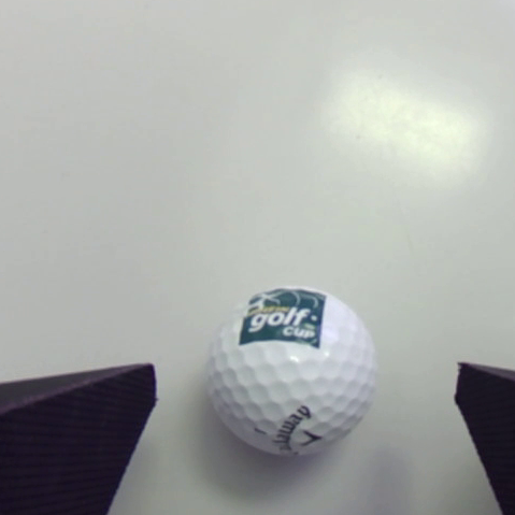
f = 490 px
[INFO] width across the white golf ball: 3.9 centimeters
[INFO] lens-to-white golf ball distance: 10.4 centimeters
